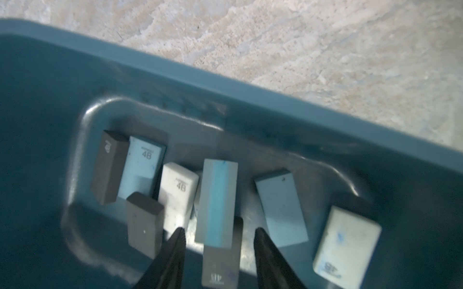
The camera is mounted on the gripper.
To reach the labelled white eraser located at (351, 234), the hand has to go right.
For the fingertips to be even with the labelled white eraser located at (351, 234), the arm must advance 0.2 inches.
